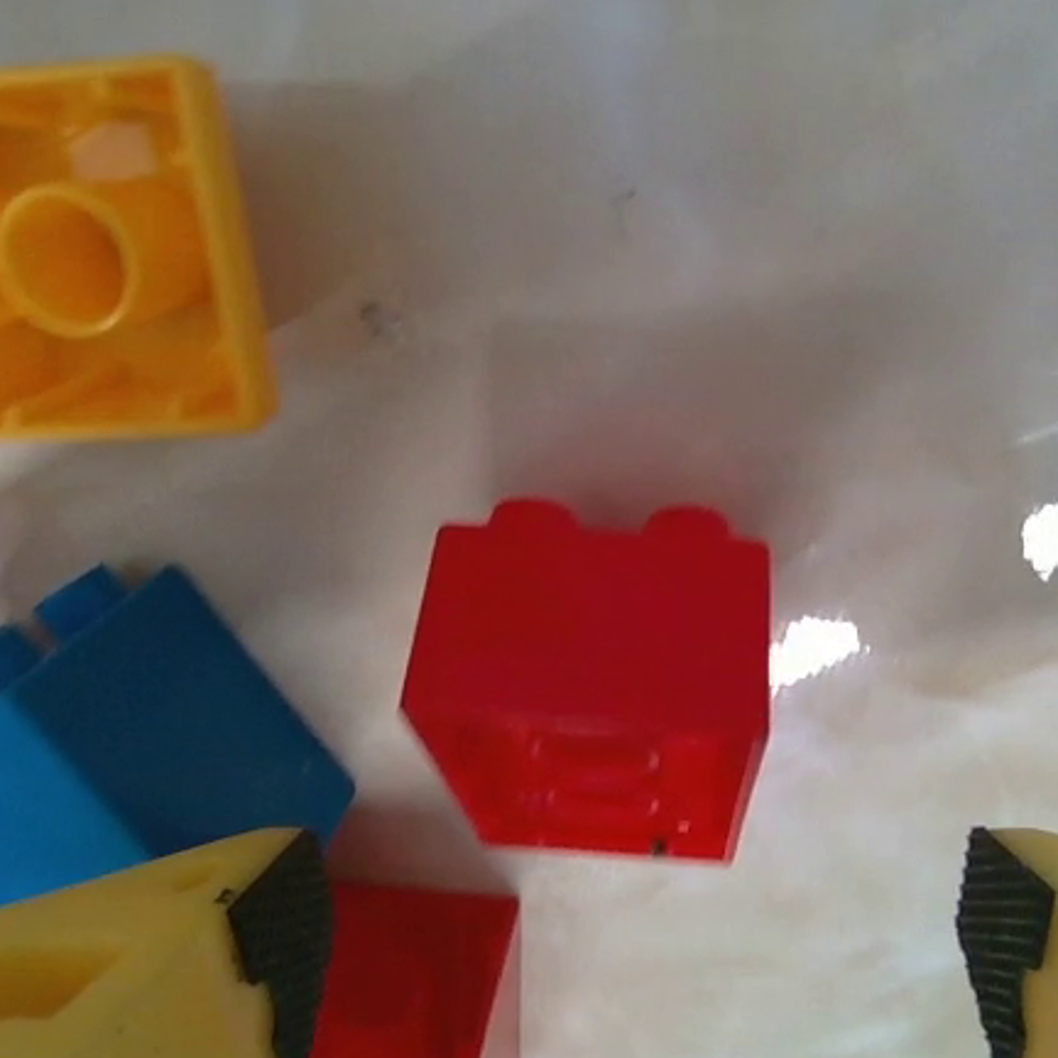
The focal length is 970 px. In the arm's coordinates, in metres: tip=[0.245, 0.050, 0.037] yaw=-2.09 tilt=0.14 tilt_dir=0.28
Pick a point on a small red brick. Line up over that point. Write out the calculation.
Small red brick: at (589, 686)
Where the gripper would land: (657, 811)
Gap right in the image ≈ -0.005 m
Gap up in the image ≈ 0.023 m
Image right, in the arm's axes = (cos(yaw), sin(yaw)) = (cos(-2.09), sin(-2.09)) = (-0.496, -0.868)
Image up, in the arm's axes = (-sin(yaw), cos(yaw)) = (0.868, -0.496)
Move = gap right × image right + gap up × image up = -0.005 × (-0.496, -0.868) + 0.023 × (0.868, -0.496) = (0.022, -0.007) m
New position = tip + move = (0.245, 0.050) + (0.022, -0.007) = (0.267, 0.043) m
Distance to move = √(0.022² + (-0.007)²) = 0.023 m
Lined up before moving (within 0.02 m)? 0.023 ≥ 0.02, so no
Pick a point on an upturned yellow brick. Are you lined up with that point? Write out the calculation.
Upturned yellow brick: at (42, 246)
Where the gripper would land: (657, 811)
Gap right in the image ≈ -0.054 m
Gap up in the image ≈ 0.059 m
Image right, in the arm's axes = (cos(yaw), sin(yaw)) = (cos(-2.09), sin(-2.09)) = (-0.496, -0.868)
Image up, in the arm's axes = (-sin(yaw), cos(yaw)) = (0.868, -0.496)
Move = gap right × image right + gap up × image up = -0.054 × (-0.496, -0.868) + 0.059 × (0.868, -0.496) = (0.078, 0.018) m
New position = tip + move = (0.245, 0.050) + (0.078, 0.018) = (0.323, 0.068) m
Distance to move = √(0.078² + 0.018²) = 0.080 m
Lined up (within 0.02 m)? 0.080 ≥ 0.02, so no
